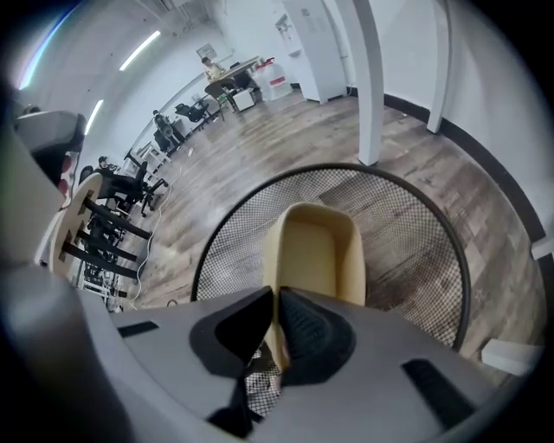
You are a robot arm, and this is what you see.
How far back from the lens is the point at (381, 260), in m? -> 0.27 meters
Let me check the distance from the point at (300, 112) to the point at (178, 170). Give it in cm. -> 178 centimeters
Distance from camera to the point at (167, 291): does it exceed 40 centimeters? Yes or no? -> Yes
